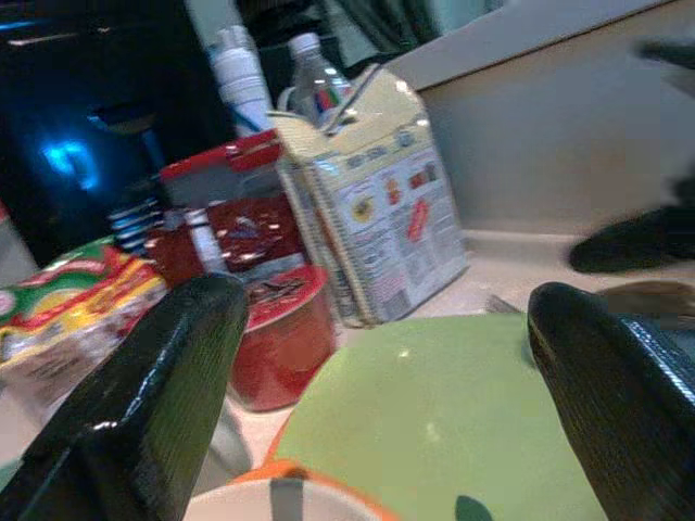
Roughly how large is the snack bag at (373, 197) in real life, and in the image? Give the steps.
Physical size ≈ 21.9 cm
Opposite edges: (340, 109), (414, 308)
Size in the image = √((414 - 340)² + (308 - 109)²) = 212 px
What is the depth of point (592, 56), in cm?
32.0
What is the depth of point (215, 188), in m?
0.504
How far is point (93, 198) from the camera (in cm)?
50.3
